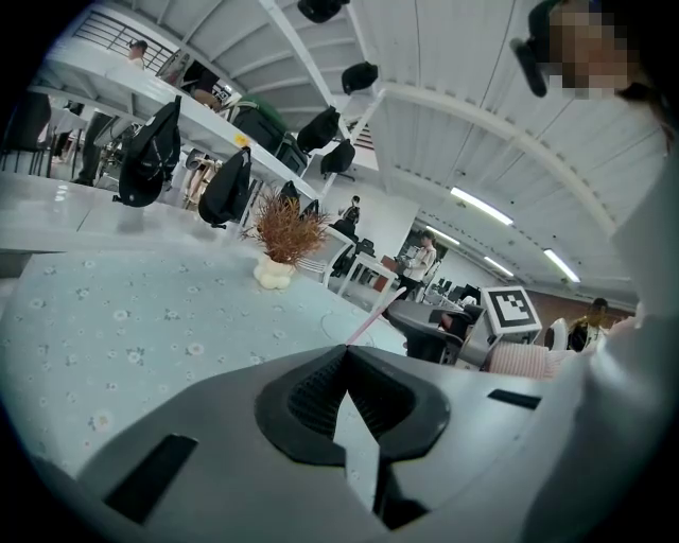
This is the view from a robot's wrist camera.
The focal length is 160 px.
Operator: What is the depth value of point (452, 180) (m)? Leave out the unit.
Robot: 2.593
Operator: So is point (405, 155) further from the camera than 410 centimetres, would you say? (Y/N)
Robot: N
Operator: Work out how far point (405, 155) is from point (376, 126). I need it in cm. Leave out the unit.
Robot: 97.6
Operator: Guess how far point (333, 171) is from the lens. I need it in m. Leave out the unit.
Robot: 0.830
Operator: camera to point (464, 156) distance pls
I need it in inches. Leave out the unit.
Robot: 72.4
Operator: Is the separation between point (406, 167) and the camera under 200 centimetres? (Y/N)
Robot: N
